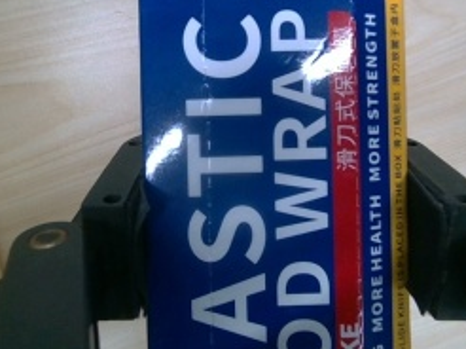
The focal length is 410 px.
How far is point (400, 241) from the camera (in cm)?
8.1
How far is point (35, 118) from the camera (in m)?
0.208
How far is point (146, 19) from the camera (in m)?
0.079
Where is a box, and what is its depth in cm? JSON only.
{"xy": [271, 145], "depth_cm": 8.0}
